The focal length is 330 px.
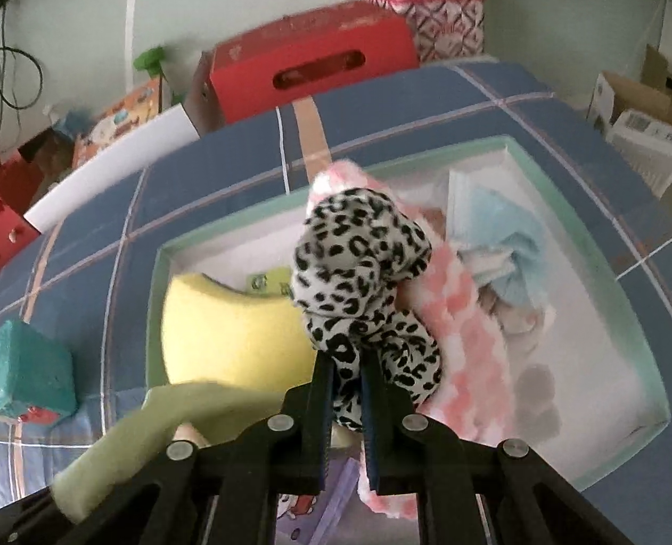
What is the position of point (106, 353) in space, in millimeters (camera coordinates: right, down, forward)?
(-204, 72, 232)

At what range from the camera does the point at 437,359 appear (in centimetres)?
11.7

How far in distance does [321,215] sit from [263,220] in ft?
0.47

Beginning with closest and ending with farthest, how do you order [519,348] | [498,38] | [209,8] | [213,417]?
[213,417] → [519,348] → [209,8] → [498,38]

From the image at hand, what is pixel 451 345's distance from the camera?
0.12 m

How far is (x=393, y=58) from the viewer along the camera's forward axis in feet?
1.44

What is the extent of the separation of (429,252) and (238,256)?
164 millimetres

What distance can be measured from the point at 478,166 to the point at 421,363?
182 mm

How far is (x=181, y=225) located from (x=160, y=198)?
0.07 metres

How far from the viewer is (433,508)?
48 millimetres

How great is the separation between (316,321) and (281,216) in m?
0.14

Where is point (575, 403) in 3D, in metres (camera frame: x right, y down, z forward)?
(0.136, 0.075, 0.138)

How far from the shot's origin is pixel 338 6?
50.9 centimetres

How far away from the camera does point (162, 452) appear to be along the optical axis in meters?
0.06

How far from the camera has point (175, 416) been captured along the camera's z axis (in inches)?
3.60

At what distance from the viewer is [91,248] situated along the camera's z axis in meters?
0.32

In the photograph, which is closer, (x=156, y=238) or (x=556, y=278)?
(x=556, y=278)

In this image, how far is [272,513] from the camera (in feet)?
0.17

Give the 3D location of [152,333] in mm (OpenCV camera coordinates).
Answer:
(-127, 42, 199)

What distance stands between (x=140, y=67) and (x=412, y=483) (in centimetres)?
77.0

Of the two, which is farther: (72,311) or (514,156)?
(72,311)

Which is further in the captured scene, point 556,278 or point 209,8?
point 209,8

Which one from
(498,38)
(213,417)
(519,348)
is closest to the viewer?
(213,417)
